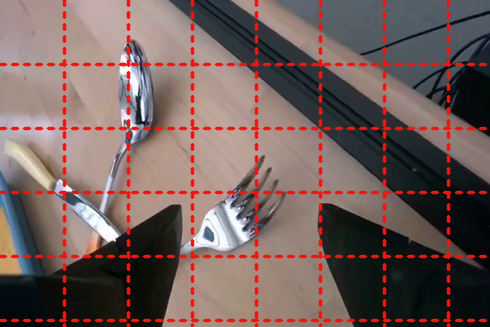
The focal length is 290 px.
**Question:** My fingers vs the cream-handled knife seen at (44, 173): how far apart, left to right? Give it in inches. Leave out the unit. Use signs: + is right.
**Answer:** -6.8

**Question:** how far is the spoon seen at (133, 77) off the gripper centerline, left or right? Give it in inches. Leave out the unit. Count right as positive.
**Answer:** -2.5

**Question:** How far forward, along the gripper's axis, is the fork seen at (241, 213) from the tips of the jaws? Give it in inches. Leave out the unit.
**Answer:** 1.5

